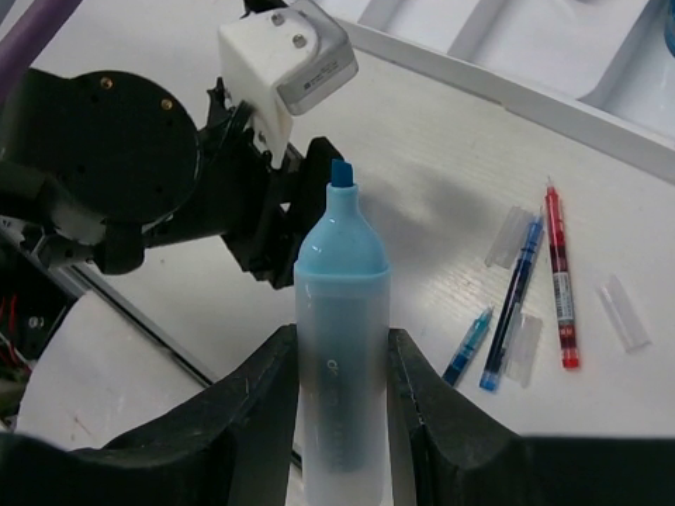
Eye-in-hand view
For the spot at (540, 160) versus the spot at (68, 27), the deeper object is the spot at (68, 27).
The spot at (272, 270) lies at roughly 33 cm from the camera.
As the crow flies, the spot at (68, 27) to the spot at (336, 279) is 62 cm.
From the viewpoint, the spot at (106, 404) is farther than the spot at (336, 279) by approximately 32 cm.
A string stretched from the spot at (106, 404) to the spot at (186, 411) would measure 42 cm.
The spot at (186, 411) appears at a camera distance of 9 cm.
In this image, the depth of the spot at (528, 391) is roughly 33 cm.
